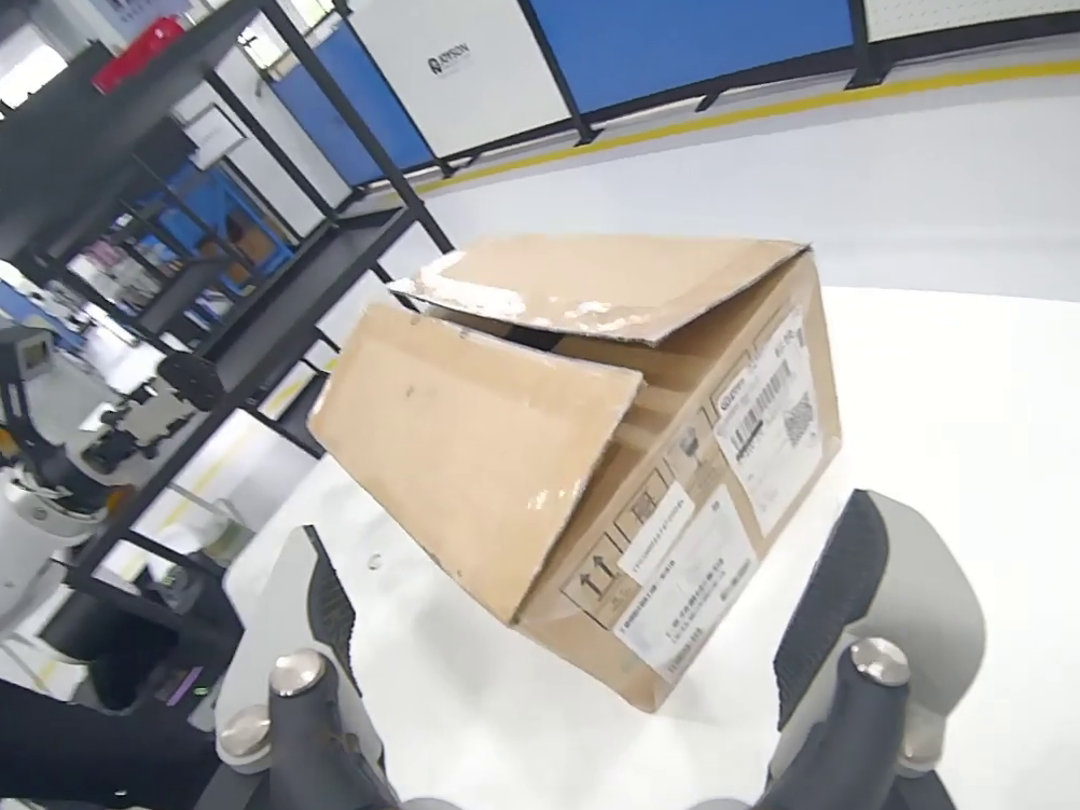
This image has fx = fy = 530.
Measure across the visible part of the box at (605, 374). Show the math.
Physical size ≈ 22.3 cm
Edge pixels: (462, 586), (698, 238)
Apparent size = √((698 − 462)² + (586 − 238)²) = 420 px
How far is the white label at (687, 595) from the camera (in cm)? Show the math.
Physical size ≈ 9.7 cm
Edge pixels: (641, 658), (741, 522)
Apparent size = √((741 − 641)² + (658 − 522)²) = 169 px
Distance from the camera = focal length × physical size / apparent size = 530 × 9.7 / 169 = 30.4 cm
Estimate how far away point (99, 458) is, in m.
0.40
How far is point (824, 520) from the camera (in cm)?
35.1
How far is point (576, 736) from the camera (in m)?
0.35
